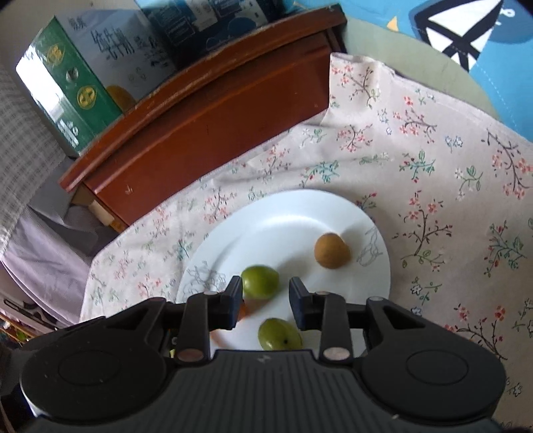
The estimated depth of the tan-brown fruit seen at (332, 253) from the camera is 186 mm.
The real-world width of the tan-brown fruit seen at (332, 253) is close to 26 mm.
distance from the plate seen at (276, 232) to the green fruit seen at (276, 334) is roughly 115 mm
